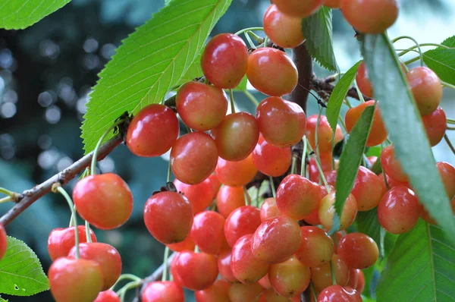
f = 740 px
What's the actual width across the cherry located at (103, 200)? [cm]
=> Approximately 2.1 centimetres.
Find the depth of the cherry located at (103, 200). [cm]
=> That's 28.2 centimetres.
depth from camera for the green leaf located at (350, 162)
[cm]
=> 27.5 centimetres or so.
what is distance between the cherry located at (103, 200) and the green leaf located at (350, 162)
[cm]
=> About 9.4 centimetres, straight-line.
